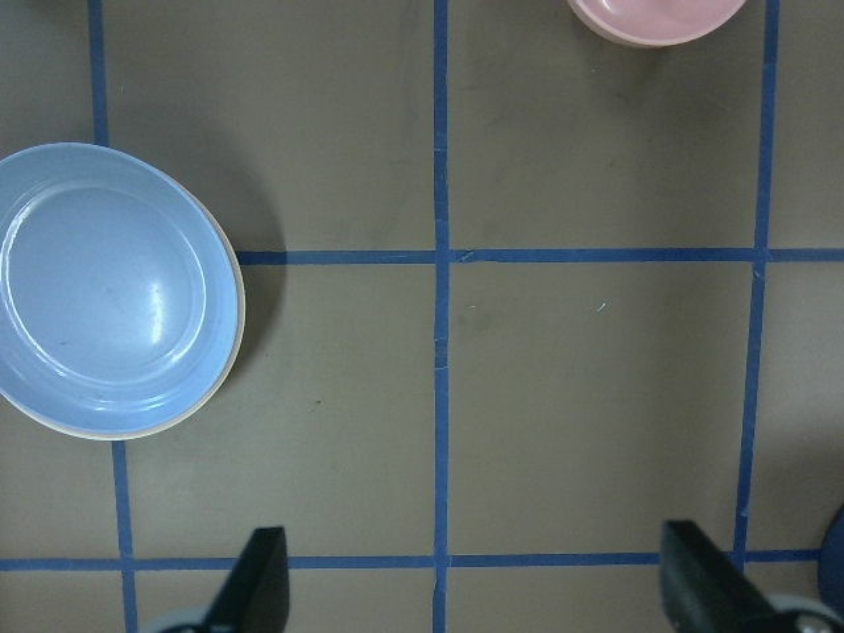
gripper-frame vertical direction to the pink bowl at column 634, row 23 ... up
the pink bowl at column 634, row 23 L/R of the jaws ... right
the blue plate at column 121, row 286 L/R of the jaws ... left
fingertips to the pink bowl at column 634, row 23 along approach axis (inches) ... 11.5
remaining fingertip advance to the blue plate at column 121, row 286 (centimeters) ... 29.2
